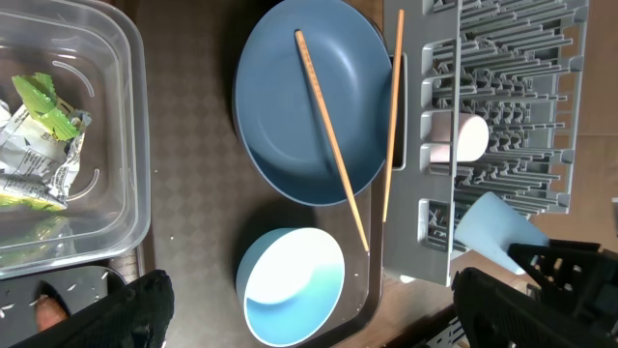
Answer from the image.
Distance the end effector must still advance to draw level with the thin wooden chopstick at 299,35 (inches)? Round it.
11
Must the end effector translate rightward to align with the thin wooden chopstick at 299,35? Answer yes or no.
no
Wrist camera view: which way, up or down, to aim the gripper at the thin wooden chopstick at 299,35?
up
